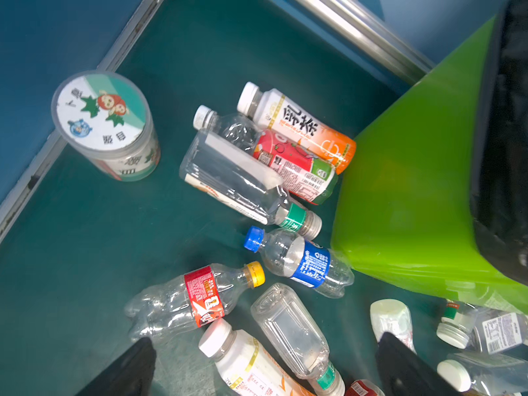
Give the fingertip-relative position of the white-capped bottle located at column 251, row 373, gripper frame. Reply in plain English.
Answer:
1 centimetre left, 17 centimetres down and 9 centimetres forward in the gripper frame.
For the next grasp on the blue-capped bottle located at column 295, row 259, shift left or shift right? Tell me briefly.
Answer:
Right, judging by the image.
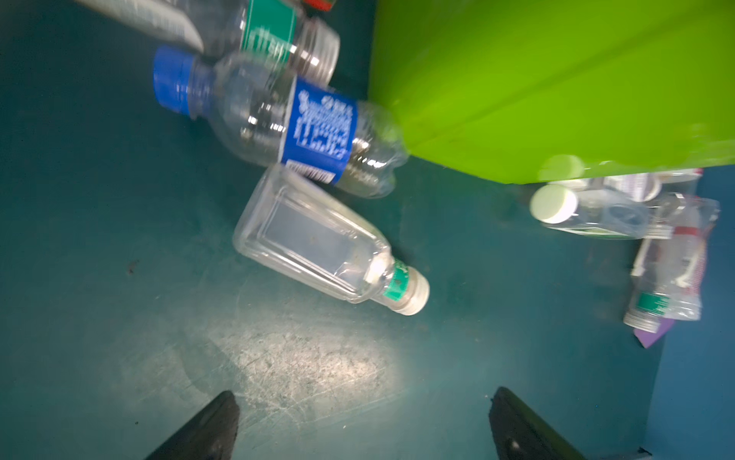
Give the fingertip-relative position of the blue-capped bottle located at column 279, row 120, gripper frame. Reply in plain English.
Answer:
5 centimetres left, 8 centimetres up and 11 centimetres forward in the gripper frame.
